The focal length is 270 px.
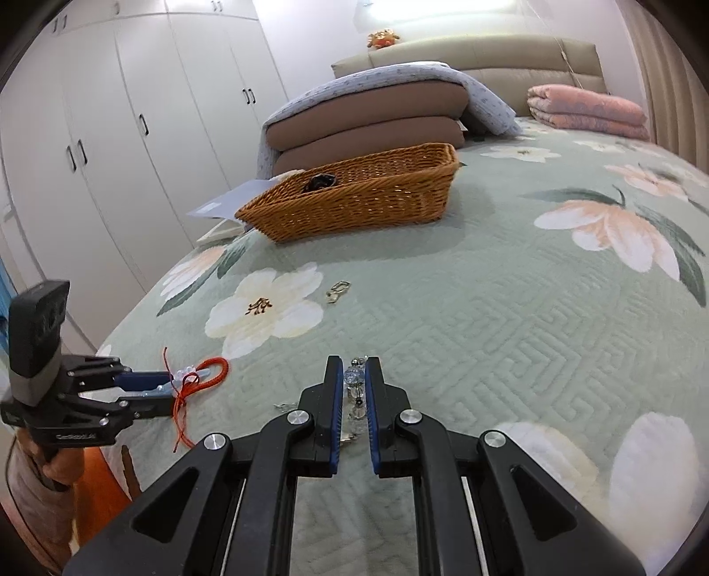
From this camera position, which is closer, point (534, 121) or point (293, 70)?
point (534, 121)

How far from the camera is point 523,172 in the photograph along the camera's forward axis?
0.357m

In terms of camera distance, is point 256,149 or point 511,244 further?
point 256,149

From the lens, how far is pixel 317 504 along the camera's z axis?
100 millimetres

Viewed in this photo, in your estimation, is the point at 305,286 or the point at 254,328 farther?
the point at 305,286

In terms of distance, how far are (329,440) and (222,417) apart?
0.123 m

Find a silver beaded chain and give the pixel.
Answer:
[355, 390]

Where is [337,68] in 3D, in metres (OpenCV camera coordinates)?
(-0.111, -1.558, 1.390)

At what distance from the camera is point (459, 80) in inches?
20.69

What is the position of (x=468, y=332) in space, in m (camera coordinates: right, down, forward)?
(0.070, 0.023, 0.155)

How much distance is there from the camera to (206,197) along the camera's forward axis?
1.247m

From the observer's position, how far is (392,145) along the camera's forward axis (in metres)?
0.674

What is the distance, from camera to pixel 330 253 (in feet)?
0.959

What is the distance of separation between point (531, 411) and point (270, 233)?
1.145 feet

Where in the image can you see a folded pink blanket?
(585, 111)

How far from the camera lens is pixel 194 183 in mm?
1165

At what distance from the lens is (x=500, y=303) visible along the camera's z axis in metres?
0.164

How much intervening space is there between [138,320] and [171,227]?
0.975 metres

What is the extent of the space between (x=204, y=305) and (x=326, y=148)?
25.16 inches
